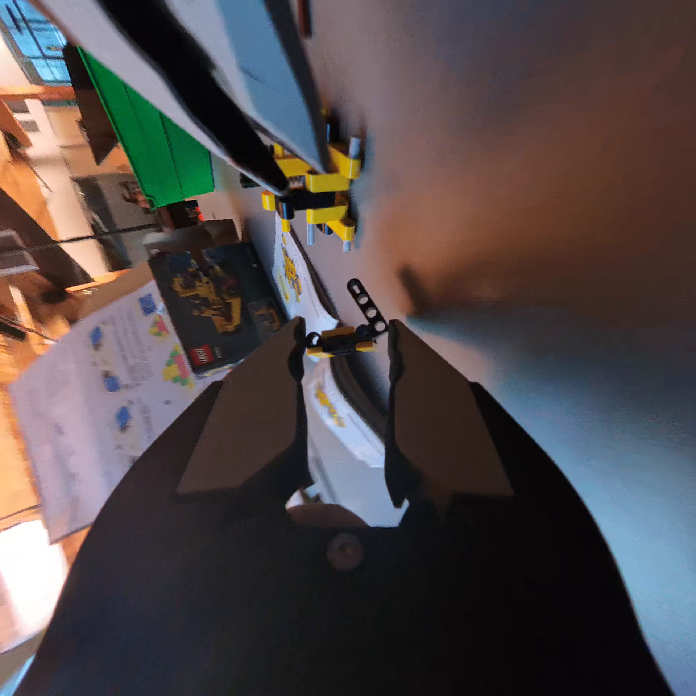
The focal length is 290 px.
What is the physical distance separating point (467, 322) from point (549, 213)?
1.83 inches

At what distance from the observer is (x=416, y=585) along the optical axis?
4.6 centimetres

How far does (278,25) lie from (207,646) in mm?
116

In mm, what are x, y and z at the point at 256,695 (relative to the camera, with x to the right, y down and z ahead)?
(-12, 44, 37)

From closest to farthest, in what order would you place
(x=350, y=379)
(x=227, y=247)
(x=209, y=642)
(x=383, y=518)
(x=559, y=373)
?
(x=209, y=642), (x=559, y=373), (x=350, y=379), (x=383, y=518), (x=227, y=247)

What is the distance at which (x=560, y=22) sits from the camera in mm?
65

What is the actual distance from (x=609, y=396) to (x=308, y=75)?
0.120 m

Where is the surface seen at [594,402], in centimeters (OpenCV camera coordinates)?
(7.3, 1.6, 8.6)

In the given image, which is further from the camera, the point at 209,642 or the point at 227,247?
the point at 227,247

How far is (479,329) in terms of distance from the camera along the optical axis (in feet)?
0.373

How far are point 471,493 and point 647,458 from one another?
0.057 metres

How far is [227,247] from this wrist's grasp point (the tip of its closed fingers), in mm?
282

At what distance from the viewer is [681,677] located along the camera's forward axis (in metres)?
0.092

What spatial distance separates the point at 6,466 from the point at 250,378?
4851mm

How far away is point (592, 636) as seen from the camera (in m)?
0.043

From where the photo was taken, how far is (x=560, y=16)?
6.4 centimetres

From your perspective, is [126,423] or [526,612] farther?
[126,423]

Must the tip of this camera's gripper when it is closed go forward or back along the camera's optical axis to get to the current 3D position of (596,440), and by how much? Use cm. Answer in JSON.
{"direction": "back", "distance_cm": 6.3}

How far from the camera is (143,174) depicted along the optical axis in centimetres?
39.6

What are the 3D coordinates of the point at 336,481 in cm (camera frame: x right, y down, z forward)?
(-1.9, 21.8, 47.5)

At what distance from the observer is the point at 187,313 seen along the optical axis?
0.330 m

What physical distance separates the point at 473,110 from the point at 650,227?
5.8cm

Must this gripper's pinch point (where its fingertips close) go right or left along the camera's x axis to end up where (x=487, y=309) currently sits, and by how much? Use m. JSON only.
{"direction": "right", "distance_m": 0.051}

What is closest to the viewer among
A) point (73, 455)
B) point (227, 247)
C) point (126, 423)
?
point (227, 247)

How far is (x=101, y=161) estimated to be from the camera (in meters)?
0.752

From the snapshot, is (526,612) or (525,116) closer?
(526,612)

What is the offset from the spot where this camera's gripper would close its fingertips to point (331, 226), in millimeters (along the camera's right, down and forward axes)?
(-9, -55, 15)
